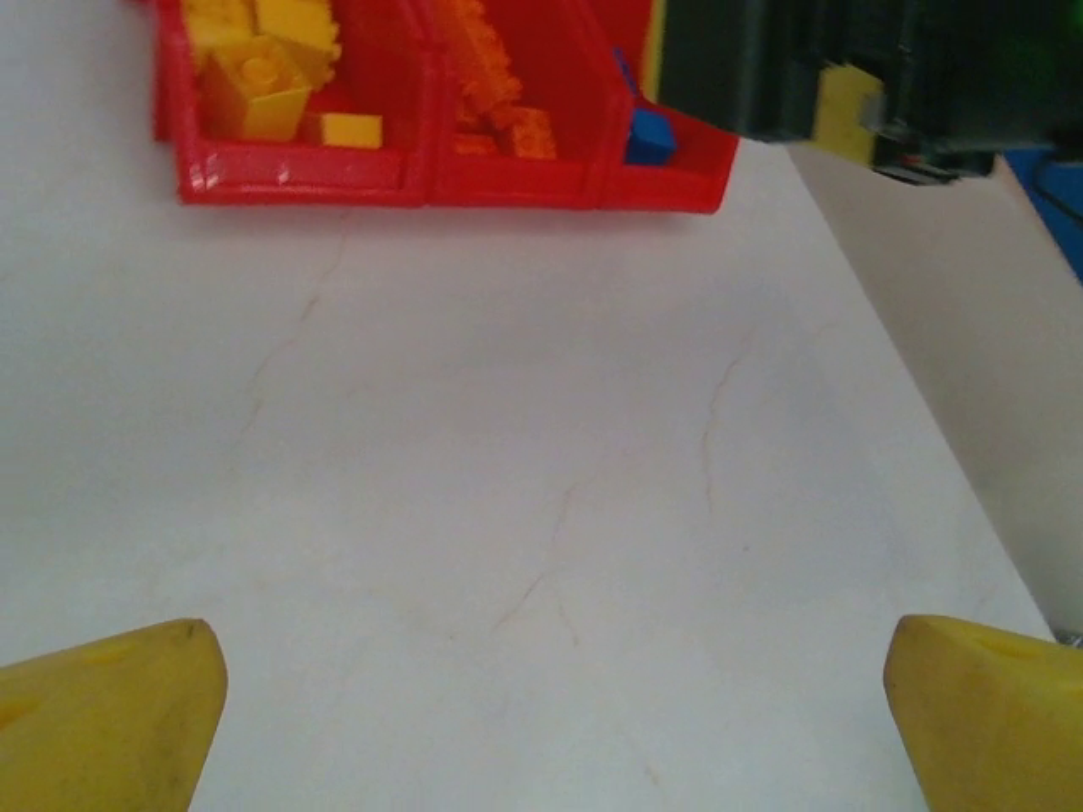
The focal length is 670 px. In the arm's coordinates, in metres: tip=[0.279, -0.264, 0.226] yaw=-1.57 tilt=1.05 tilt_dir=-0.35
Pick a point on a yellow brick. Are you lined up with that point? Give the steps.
Yellow brick: pixel (258, 92)
Spot straight below the gripper: (269, 725)
Offset right in the picture ≈ -0.065 m
Offset up in the picture ≈ 0.251 m
Picture right, in the arm's axes = (cos(yaw), sin(yaw)) = (cos(-1.57), sin(-1.57)) = (0.001, -1.000)
Picture up, in the arm's axes = (-sin(yaw), cos(yaw)) = (1.000, 0.001)
Move = offset right * picture right + offset up * picture up = -0.065 * (0.001, -1.000) + 0.251 * (1.000, 0.001) = (0.251, 0.065) m
Target = tip + move = (0.279, -0.264) + (0.251, 0.065) = (0.530, -0.199) m
Length of the move = sqrt(0.251^2 + 0.065^2) = 0.259 m
Lined up (within 0.02 m)? 0.259 >= 0.02, so no
